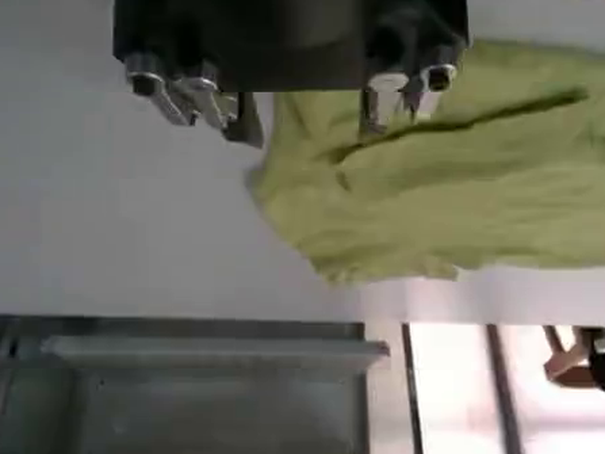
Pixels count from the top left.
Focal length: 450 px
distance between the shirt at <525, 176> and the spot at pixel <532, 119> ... 7.0cm
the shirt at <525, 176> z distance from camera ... 33.3cm
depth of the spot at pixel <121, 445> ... 138.7cm
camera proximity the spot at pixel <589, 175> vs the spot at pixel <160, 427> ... The spot at pixel <589, 175>
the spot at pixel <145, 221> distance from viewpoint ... 41.2cm
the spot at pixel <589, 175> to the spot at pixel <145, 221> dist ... 37.3cm
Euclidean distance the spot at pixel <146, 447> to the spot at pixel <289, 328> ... 57.4cm
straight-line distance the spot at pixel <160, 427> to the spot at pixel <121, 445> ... 12.1cm
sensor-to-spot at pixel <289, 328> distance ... 159.1cm
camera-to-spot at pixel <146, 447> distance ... 139.2cm
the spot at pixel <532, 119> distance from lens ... 27.4cm
